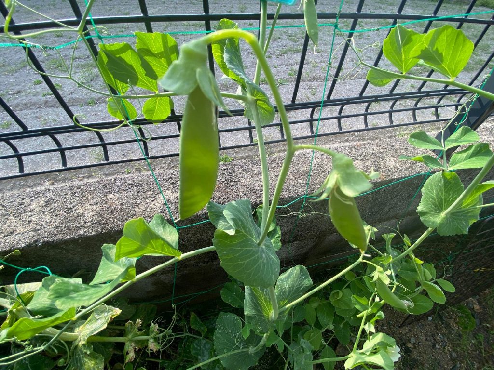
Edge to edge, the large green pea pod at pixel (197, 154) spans 0.7 inches.
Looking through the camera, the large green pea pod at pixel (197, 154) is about 7.1 inches away.
